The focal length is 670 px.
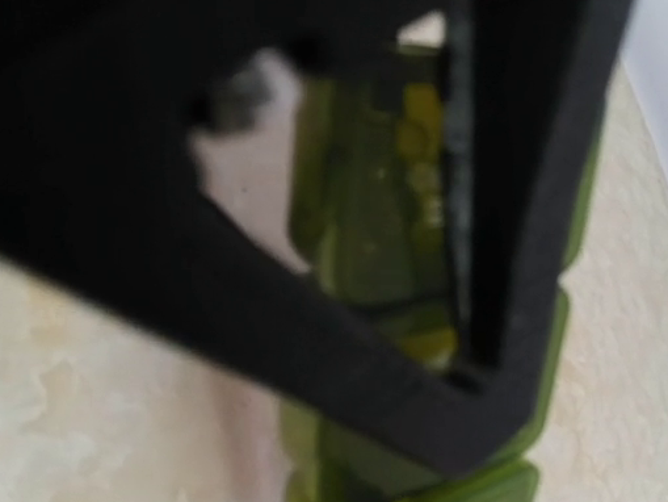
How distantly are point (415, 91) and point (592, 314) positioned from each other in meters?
0.334

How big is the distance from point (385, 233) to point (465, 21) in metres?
0.024

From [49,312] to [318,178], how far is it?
0.150 metres

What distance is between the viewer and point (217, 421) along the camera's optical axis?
0.700 feet

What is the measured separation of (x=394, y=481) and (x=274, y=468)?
0.145 meters

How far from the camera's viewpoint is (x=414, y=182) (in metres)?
0.072

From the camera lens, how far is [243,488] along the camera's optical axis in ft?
0.694

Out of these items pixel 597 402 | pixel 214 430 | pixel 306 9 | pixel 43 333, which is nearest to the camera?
pixel 306 9

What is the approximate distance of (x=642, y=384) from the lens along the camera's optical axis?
1.251 feet

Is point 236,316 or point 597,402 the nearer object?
point 236,316

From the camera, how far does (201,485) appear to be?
0.203 metres

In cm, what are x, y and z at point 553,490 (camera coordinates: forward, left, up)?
(30.3, -10.5, -11.6)

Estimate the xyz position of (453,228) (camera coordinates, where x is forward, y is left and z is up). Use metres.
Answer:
(0.074, -0.013, 0.003)

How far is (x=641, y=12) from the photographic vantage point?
0.517m

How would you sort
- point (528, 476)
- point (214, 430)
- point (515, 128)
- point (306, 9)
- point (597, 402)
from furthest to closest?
point (597, 402), point (214, 430), point (528, 476), point (515, 128), point (306, 9)

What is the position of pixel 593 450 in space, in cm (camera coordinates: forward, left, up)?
(33.2, -13.7, -10.5)

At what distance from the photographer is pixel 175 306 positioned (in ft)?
0.133

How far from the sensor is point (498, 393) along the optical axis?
0.251ft

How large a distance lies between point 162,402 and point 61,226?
0.183 metres

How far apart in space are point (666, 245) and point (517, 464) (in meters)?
0.419

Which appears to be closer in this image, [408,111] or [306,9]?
[306,9]

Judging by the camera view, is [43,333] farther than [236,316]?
Yes

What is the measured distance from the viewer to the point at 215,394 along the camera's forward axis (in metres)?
0.216
